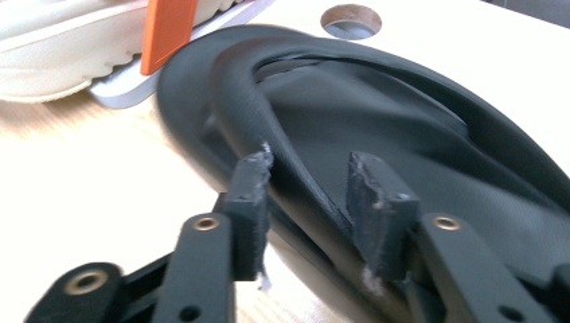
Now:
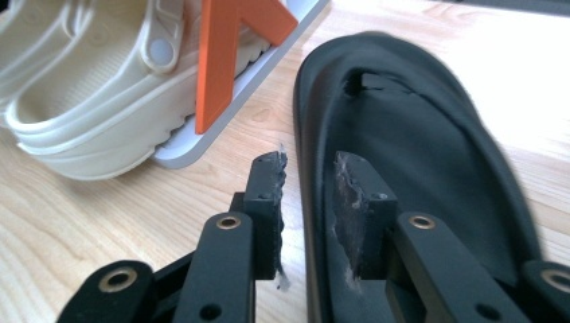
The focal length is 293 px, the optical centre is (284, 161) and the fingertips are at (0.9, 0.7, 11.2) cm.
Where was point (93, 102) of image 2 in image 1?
[17, 9]
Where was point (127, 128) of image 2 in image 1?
[55, 49]
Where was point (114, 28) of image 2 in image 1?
out of view
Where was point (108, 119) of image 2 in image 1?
[31, 32]
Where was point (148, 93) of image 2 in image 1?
[86, 14]
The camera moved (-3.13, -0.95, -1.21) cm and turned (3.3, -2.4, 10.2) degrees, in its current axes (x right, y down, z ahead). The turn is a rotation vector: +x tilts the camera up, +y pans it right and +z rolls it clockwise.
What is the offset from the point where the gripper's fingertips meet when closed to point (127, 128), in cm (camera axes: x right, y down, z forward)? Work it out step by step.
Match in image 1: (55, 49)
Lens distortion: small
Corrected for the turn = (55, 49) rotated by (-3.3, 2.4, -10.2) degrees = (64, 110)
Parallax in x = 64 - 127 = -63 px
Pixels from centre = 64 - 284 = -220 px
Depth = (focal length · move right - pixels from centre · move ahead) / parallax = (293 · (-3.13) - (-220) · (-1.21)) / (-63) = (-917.09 - 266.2) / (-63) = -1183.29 / (-63) = 18.8 cm
Right of the camera = (x - centre x) · depth / focal length = (127 - 284) · 18.8 / 293 = -10.1 cm
Down from the camera = (y - centre y) · depth / focal length = (128 - 161) · 18.8 / 293 = -2.1 cm
From the fingertips = (right, down, depth) - fingertips = (-10.1, -2.1, 18.8) - (0.9, 0.7, 11.2) = (-11.0, -2.8, 7.6) cm
Between the fingers? no
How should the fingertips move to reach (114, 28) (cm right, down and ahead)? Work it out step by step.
Match in image 1: out of view, so can't triangulate
Depth ≈ 22.5 cm
Right of the camera = (x - centre x) · depth / focal length = (114 - 284) · 22.5 / 293 = -13.1 cm
Down from the camera = (y - centre y) · depth / focal length = (28 - 161) · 22.5 / 293 = -10.2 cm
From the fingertips = (right, down, depth) - fingertips = (-13.1, -10.2, 22.5) - (0.9, 0.7, 11.2) = (-14.0, -10.9, 11.3) cm
Between the fingers? no
